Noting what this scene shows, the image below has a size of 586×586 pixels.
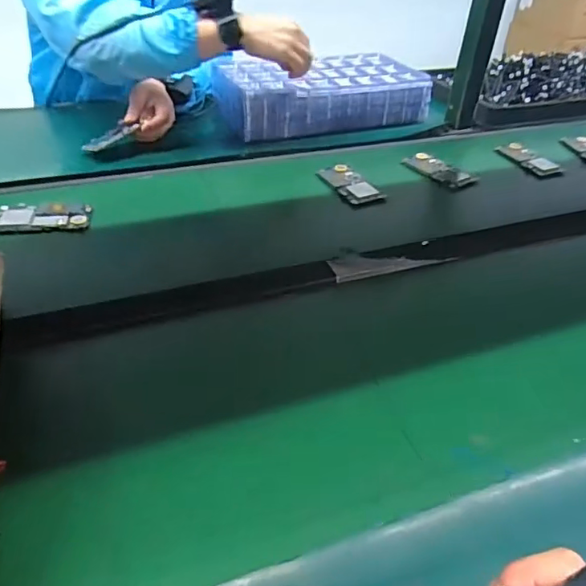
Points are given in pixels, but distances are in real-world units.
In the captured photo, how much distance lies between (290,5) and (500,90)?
1.900ft

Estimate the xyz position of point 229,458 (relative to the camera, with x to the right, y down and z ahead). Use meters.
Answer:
(-0.055, 0.144, 0.464)

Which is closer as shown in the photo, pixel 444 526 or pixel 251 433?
pixel 444 526

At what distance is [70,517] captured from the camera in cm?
40.4

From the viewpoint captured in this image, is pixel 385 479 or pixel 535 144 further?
pixel 535 144

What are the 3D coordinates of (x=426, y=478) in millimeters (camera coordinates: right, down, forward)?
(110, 153, 440)

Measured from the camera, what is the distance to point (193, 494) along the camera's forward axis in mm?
436

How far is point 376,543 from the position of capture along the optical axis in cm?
38.8

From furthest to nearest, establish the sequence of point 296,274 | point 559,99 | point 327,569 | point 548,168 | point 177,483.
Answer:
point 559,99 → point 548,168 → point 296,274 → point 177,483 → point 327,569

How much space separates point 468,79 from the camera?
96.2 centimetres

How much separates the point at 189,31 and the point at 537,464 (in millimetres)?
732

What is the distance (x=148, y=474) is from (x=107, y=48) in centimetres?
66.4

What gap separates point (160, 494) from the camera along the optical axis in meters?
0.430

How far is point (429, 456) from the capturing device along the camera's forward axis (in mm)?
455

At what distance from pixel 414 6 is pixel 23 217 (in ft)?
3.392

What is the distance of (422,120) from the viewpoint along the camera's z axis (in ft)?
3.400

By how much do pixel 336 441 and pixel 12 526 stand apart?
0.263m

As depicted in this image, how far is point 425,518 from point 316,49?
1.268m

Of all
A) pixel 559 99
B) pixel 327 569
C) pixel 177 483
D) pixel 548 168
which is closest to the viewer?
pixel 327 569

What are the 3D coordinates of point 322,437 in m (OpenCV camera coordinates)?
(0.026, 0.129, 0.476)

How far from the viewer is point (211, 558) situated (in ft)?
1.309

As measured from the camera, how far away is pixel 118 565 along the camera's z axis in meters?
0.383

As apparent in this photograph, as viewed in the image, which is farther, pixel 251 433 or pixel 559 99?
pixel 559 99
